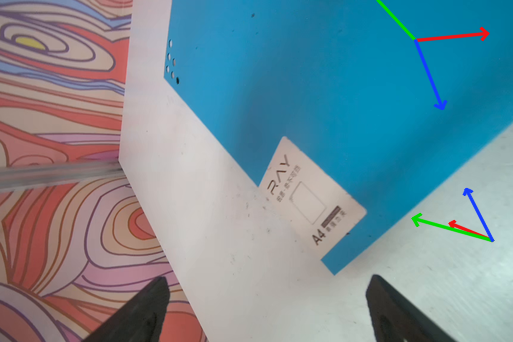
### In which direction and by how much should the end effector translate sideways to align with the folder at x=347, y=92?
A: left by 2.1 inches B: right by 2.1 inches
B

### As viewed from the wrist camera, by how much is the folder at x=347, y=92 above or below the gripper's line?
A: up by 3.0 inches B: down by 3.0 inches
A

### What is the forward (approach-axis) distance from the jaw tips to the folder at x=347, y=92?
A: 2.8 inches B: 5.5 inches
A

